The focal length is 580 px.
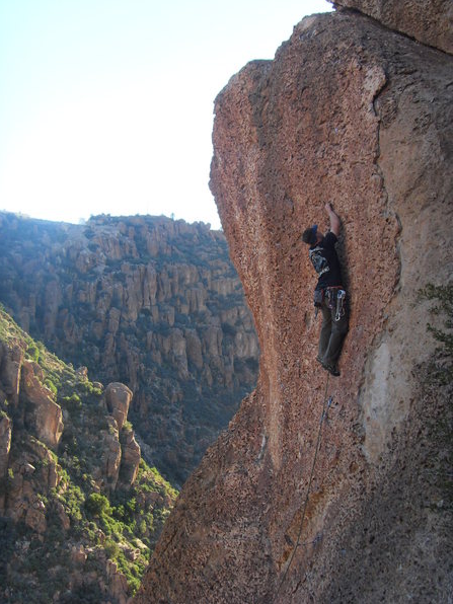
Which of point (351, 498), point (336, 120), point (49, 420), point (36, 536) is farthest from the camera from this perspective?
point (49, 420)

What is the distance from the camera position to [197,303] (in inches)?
2734

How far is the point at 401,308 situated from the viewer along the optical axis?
15.7 feet

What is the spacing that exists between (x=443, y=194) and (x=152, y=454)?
147 ft

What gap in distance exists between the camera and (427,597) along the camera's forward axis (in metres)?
3.49

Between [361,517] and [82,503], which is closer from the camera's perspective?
[361,517]

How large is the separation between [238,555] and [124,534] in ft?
88.1

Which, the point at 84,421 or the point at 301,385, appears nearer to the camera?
the point at 301,385

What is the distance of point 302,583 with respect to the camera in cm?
530

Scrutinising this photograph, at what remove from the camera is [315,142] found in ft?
20.3

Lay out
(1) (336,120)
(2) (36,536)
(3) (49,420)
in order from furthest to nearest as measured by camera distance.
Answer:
(3) (49,420) > (2) (36,536) > (1) (336,120)

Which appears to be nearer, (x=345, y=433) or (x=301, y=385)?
(x=345, y=433)

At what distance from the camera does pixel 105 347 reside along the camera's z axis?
5757 centimetres

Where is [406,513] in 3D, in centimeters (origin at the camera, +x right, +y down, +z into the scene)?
(123, 145, 397)

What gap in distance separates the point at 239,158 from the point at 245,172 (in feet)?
0.94

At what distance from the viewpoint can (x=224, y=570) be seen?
6996 millimetres

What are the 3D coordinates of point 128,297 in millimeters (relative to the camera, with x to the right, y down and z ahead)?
(-10757, -498, 63478)

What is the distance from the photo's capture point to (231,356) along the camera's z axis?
222 feet

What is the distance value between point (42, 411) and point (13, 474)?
12.4ft

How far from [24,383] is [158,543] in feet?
79.5

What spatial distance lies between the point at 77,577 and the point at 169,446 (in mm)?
24926

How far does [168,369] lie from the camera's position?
2398 inches

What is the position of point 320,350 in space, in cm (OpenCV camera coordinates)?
(94, 48, 582)
